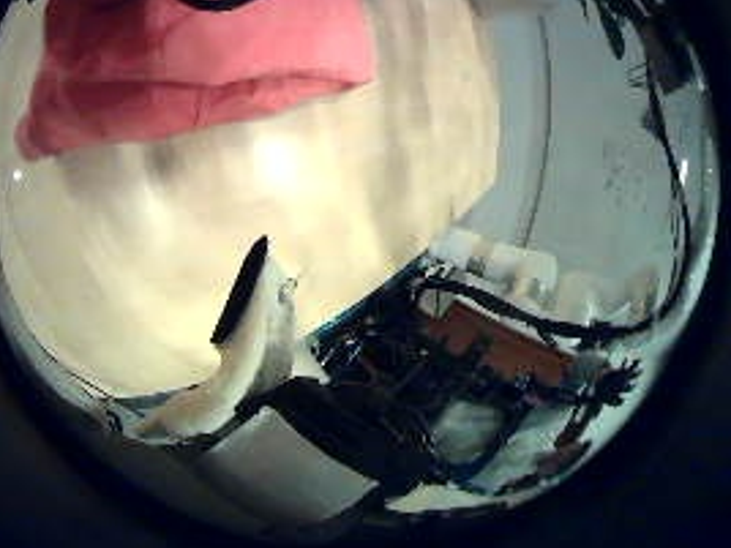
Q: The point at (399, 14) or the point at (462, 58): which one is nearer the camera?
A: point at (399, 14)
Q: Which of the point at (361, 99) and the point at (175, 42) is the camera farther from?
A: point at (361, 99)
Q: I need the actual distance from the point at (162, 230) to the point at (399, 14), not the on-screen one. In inches, please. Number only.
A: 15.3
